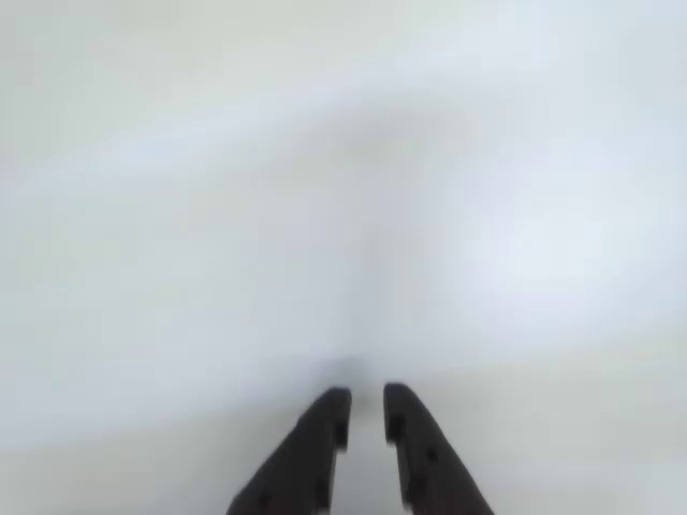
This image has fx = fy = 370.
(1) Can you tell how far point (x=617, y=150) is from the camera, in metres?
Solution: 0.130
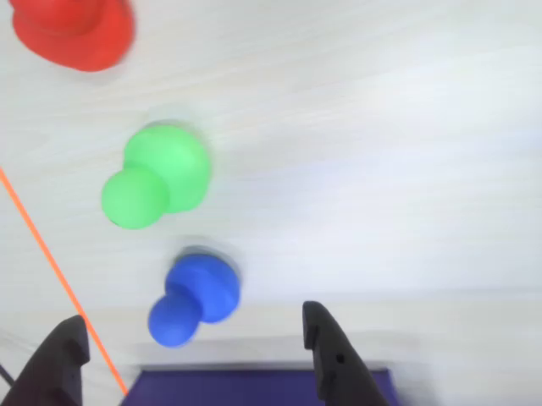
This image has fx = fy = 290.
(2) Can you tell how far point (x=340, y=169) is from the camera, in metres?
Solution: 0.175
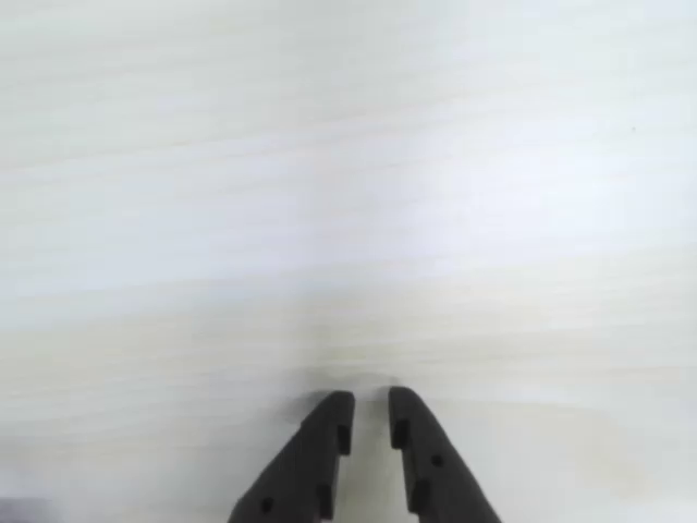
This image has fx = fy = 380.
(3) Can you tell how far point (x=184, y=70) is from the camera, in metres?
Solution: 0.129
